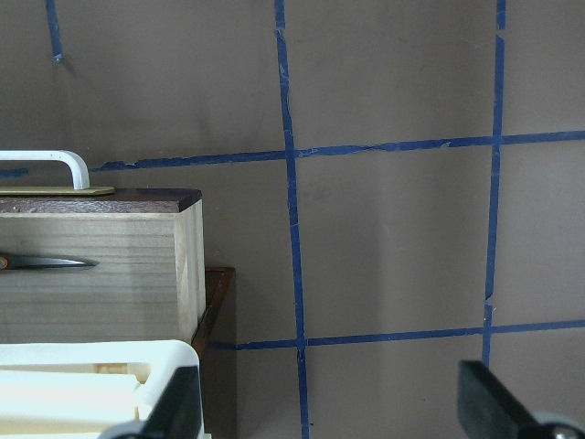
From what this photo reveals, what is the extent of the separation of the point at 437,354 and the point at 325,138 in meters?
0.31

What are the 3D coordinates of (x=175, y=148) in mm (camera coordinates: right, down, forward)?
(-140, -78, 484)

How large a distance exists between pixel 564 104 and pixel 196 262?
17.34 inches

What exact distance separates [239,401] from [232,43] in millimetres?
443

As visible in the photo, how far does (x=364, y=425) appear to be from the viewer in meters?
0.57

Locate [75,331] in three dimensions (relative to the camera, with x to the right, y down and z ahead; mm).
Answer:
(-208, 108, 395)

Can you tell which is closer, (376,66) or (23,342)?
(23,342)

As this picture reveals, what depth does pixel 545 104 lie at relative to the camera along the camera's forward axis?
479 mm

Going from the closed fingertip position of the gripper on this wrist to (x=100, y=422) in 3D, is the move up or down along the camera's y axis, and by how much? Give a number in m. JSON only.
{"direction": "down", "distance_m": 0.060}

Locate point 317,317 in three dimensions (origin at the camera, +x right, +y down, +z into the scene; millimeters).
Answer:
(25, 128, 534)

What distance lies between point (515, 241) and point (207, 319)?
1.242 ft

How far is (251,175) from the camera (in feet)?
1.61

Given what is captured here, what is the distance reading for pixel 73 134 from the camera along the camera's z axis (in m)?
0.48

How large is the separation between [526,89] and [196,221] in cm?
39.2

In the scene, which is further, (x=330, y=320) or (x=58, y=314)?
(x=330, y=320)

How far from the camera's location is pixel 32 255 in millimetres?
379

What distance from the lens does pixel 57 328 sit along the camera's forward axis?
394mm

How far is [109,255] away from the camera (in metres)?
0.38

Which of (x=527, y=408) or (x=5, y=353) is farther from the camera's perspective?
(x=527, y=408)

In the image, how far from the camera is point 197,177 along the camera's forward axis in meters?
0.49

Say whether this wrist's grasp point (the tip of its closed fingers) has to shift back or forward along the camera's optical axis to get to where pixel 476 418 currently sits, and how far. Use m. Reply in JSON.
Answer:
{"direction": "back", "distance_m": 0.029}

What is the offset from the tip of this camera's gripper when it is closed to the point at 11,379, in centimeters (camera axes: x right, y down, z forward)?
(-19.3, 4.3, 10.7)

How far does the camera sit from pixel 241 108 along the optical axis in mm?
475

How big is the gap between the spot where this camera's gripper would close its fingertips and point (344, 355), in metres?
0.41

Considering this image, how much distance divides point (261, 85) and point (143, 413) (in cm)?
34.8

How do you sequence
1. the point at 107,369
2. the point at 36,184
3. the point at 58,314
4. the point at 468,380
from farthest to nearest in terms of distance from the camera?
1. the point at 36,184
2. the point at 58,314
3. the point at 107,369
4. the point at 468,380

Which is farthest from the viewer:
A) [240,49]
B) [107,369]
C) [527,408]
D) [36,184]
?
[527,408]
